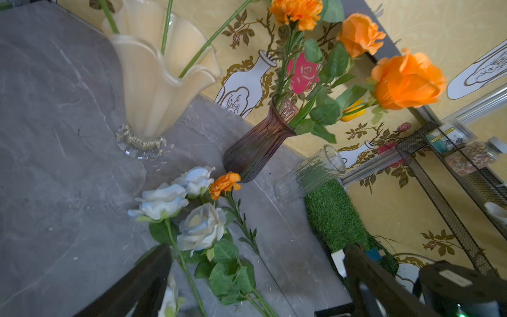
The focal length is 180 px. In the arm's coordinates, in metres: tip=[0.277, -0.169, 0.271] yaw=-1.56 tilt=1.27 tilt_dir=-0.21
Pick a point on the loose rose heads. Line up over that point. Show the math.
Loose rose heads: at (202, 226)
Spot straight below the gripper: (147, 298)
Error right in the picture ≈ 0.029 m
Error up in the picture ≈ 0.075 m
Picture right, in the arm's axes = (cos(yaw), sin(yaw)) = (cos(-1.56), sin(-1.56)) = (0.011, -1.000)
Picture up, in the arm's axes = (-sin(yaw), cos(yaw)) = (1.000, 0.011)
Move = error right × picture right + error up × picture up = 0.029 × (0.011, -1.000) + 0.075 × (1.000, 0.011) = (0.075, -0.028) m
New position = tip + move = (0.277, -0.169) + (0.075, -0.028) = (0.352, -0.197) m
Length of the move = √(0.075² + (-0.028)²) = 0.080 m
Already lined up (within 0.02 m)? 0.080 ≥ 0.02, so no
